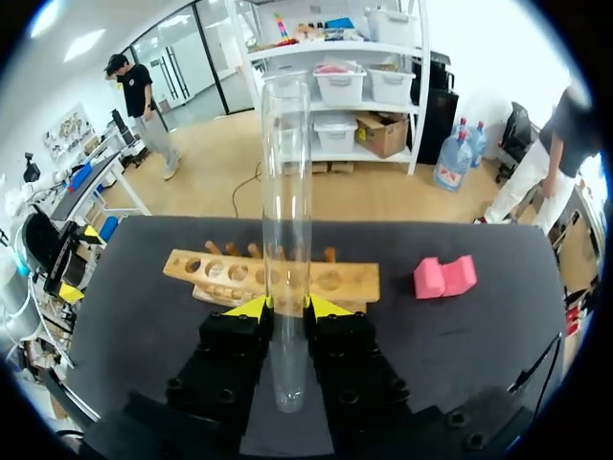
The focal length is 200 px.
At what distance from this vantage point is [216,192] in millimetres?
1702

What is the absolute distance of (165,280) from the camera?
29.4 centimetres

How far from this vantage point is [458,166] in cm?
107.3

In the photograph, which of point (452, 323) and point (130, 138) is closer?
point (452, 323)

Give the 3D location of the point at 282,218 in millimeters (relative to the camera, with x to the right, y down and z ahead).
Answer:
(-6, -2, 90)

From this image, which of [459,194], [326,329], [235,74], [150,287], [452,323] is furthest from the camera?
[235,74]

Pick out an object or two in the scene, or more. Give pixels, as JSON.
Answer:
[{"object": "clear glass test tube", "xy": [287, 192]}]

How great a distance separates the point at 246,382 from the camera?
1.92 inches

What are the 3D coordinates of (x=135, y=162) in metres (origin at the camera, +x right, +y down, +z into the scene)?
(-2.726, -1.046, 2.564)

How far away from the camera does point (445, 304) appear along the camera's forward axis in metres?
0.205

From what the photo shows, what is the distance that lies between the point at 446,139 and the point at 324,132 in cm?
96.4

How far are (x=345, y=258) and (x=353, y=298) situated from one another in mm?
121

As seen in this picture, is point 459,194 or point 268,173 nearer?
point 268,173

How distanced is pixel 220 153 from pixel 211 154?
0.148 m

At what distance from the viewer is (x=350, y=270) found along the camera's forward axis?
0.581 feet

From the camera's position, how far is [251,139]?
7.272 feet

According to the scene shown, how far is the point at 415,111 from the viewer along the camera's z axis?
3.364 ft

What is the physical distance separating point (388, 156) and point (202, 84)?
11.021 feet
